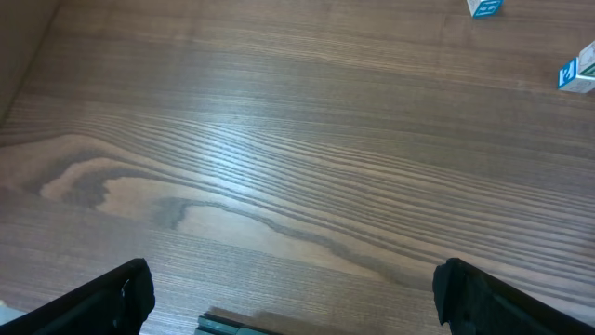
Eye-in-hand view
The TCP must translate sideways to align with the cube located at [573, 83], by 33 centimetres to the right.
The along-axis distance from the fingertips to the cube located at [573, 83] works out to 30 centimetres.
